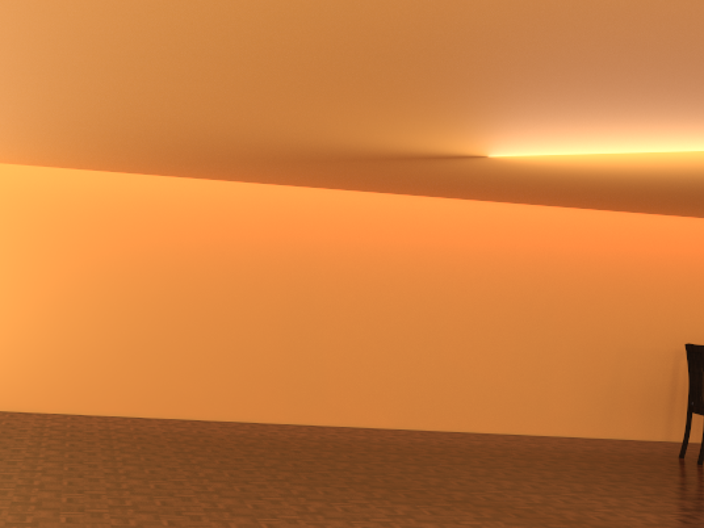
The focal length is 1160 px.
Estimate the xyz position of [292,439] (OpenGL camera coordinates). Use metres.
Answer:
(-0.40, -1.17, -7.72)

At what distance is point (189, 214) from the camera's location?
8388 mm

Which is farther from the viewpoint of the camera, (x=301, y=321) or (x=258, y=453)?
(x=301, y=321)

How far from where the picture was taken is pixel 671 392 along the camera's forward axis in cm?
925

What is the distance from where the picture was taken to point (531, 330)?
29.5 feet

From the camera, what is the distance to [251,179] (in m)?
7.78

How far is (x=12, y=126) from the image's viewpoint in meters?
5.66

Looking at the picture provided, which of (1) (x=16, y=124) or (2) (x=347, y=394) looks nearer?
(1) (x=16, y=124)

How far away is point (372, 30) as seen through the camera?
3.16 meters

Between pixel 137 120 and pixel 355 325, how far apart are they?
149 inches

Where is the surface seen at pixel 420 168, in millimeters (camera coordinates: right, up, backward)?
(378, 526, -6534)

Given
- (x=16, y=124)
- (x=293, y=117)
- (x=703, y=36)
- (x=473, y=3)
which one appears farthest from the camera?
(x=16, y=124)

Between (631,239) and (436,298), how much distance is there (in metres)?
1.61

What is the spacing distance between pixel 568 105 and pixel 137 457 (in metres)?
3.40

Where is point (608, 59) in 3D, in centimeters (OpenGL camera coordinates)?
(72, 57, -338)

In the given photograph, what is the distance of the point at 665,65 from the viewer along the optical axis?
3.42 metres

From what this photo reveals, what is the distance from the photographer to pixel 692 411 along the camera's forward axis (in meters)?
8.19

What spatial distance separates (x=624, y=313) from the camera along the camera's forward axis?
915 cm

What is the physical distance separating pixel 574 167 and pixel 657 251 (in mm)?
3411

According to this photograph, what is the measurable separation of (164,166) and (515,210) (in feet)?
9.72

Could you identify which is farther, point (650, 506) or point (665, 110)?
point (650, 506)

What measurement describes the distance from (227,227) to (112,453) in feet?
7.88

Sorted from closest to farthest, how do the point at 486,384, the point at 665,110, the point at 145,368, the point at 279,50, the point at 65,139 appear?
the point at 279,50 < the point at 665,110 < the point at 65,139 < the point at 145,368 < the point at 486,384
